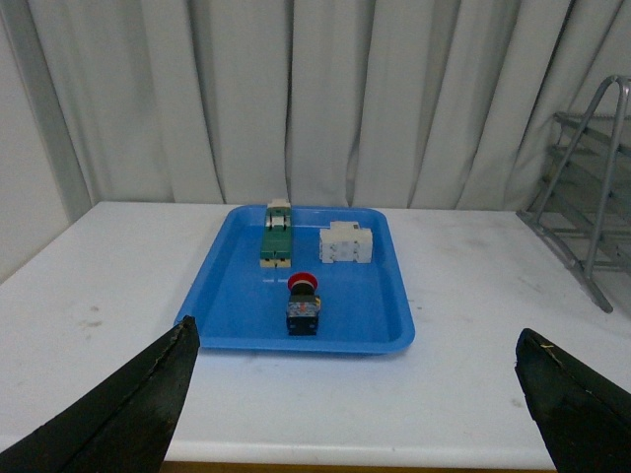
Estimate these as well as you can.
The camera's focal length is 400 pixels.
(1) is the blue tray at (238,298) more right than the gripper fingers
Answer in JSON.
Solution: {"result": false}
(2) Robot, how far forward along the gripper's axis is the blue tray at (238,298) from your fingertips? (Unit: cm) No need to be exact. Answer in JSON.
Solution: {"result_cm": 33}
